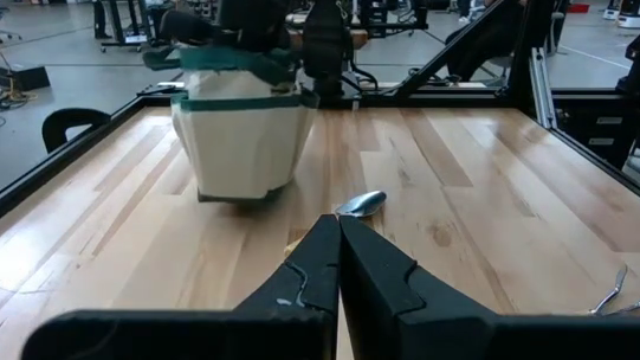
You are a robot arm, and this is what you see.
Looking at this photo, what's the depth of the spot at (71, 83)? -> About 340 cm.
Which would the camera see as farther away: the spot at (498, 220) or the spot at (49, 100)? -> The spot at (49, 100).
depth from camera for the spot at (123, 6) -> About 434 cm.
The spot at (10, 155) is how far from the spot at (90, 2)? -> About 314 cm.
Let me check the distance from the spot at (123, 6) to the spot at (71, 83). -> About 149 cm.
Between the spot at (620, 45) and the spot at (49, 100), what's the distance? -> About 492 cm.
